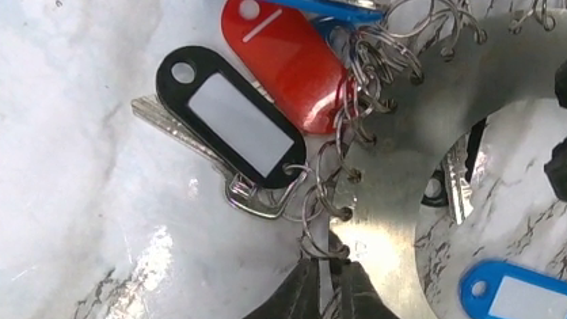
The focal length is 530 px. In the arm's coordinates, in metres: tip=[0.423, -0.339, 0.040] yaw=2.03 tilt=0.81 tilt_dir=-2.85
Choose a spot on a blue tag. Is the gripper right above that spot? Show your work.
Blue tag: pixel (506, 296)
Going straight down, the gripper lands at: (322, 260)
Offset right in the picture ≈ 0.063 m
Offset up in the picture ≈ -0.015 m
Picture right, in the arm's axes = (cos(yaw), sin(yaw)) = (cos(2.03), sin(2.03)) = (-0.443, 0.896)
Picture up, in the arm's axes = (-sin(yaw), cos(yaw)) = (-0.896, -0.443)
Move = offset right × picture right + offset up × picture up = 0.063 × (-0.443, 0.896) + (-0.015) × (-0.896, -0.443) = (-0.014, 0.063) m
Goal = tip + move = (0.423, -0.339) + (-0.014, 0.063) = (0.409, -0.276) m
Distance to move = √((-0.014)² + 0.063²) = 0.065 m
Lined up (within 0.02 m)? 0.065 ≥ 0.02, so no
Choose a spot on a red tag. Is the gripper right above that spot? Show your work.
Red tag: pixel (271, 35)
Going straight down, the gripper lands at: (322, 260)
Offset right in the picture ≈ -0.014 m
Offset up in the picture ≈ 0.066 m
Picture right, in the arm's axes = (cos(yaw), sin(yaw)) = (cos(2.03), sin(2.03)) = (-0.443, 0.896)
Picture up, in the arm's axes = (-sin(yaw), cos(yaw)) = (-0.896, -0.443)
Move = offset right × picture right + offset up × picture up = -0.014 × (-0.443, 0.896) + 0.066 × (-0.896, -0.443) = (-0.053, -0.042) m
Goal = tip + move = (0.423, -0.339) + (-0.053, -0.042) = (0.370, -0.381) m
Distance to move = √((-0.053)² + (-0.042)²) = 0.068 m
Lined up (within 0.02 m)? 0.068 ≥ 0.02, so no
